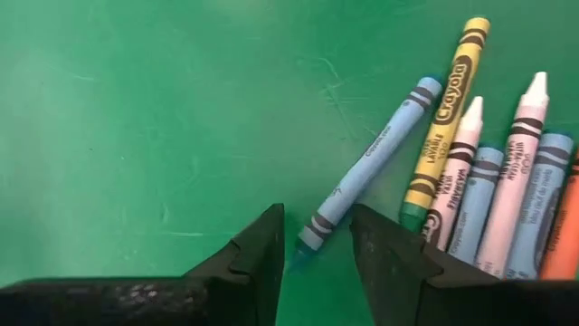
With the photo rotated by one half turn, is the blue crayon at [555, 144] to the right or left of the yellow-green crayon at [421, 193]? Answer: left
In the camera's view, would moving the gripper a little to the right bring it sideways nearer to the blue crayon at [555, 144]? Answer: yes
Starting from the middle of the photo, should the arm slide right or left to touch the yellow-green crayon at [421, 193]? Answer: right
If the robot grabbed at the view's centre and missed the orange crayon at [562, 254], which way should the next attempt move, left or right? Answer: right
